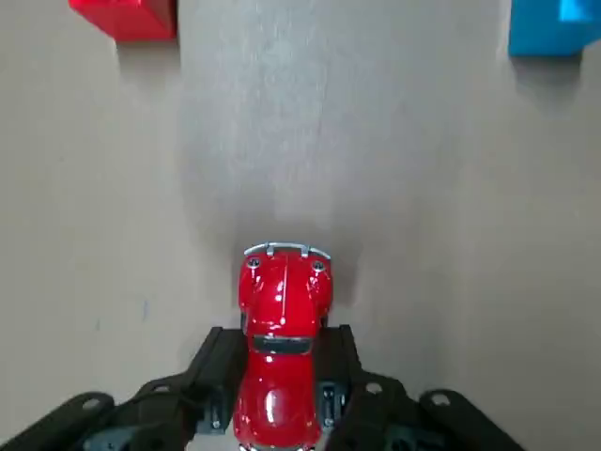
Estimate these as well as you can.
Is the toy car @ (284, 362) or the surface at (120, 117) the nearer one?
the toy car @ (284, 362)

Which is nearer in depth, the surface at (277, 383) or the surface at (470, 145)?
the surface at (277, 383)

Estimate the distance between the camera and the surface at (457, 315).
roughly 0.196 metres

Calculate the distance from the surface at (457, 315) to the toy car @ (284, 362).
roughly 0.108 metres

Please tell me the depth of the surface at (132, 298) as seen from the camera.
roughly 0.197 metres

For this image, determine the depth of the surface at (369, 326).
roughly 0.197 metres

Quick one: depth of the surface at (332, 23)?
roughly 0.181 metres

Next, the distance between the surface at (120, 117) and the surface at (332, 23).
roughly 0.118 metres

